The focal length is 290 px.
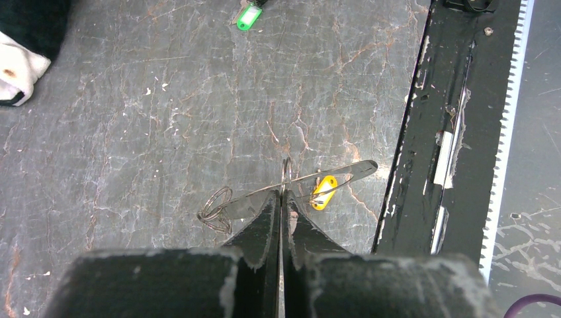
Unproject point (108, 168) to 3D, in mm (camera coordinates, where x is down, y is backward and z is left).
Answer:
(12, -384, 239)

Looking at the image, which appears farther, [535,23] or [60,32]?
[60,32]

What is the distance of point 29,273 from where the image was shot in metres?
0.360

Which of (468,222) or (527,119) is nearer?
(468,222)

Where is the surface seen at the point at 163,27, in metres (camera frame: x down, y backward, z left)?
(-0.200, -0.429, 0.184)

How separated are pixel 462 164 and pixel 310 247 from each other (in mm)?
345

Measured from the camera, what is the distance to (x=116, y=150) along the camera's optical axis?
1.277 feet

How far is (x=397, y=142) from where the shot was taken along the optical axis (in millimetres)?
364

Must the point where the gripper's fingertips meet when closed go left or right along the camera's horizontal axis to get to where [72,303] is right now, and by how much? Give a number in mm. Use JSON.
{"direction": "left", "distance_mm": 21}

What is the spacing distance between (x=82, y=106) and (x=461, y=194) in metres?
0.522

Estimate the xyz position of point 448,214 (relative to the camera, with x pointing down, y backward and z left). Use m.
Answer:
(0.064, -0.333, -0.192)

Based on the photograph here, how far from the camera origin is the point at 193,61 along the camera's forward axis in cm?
41.2

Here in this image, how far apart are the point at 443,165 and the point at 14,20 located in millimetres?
574

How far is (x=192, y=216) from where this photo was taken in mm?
362

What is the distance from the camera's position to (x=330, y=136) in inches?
14.65

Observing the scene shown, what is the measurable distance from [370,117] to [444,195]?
13.0 centimetres

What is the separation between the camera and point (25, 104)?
1.363 feet

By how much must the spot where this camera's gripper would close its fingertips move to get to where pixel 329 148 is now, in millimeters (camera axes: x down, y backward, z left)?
(-33, -219, -59)

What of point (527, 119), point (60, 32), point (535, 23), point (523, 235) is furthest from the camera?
point (60, 32)

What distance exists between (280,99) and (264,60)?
64mm

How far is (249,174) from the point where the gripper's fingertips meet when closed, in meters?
0.223

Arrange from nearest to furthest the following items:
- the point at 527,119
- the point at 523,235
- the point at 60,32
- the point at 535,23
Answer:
the point at 523,235 → the point at 527,119 → the point at 535,23 → the point at 60,32

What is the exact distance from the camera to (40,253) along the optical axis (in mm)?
365

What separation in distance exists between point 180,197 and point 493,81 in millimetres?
433

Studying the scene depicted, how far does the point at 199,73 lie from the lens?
0.407 metres

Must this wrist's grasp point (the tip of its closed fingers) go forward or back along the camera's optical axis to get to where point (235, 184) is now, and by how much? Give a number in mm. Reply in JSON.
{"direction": "forward", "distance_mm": 217}

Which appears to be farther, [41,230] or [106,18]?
[106,18]
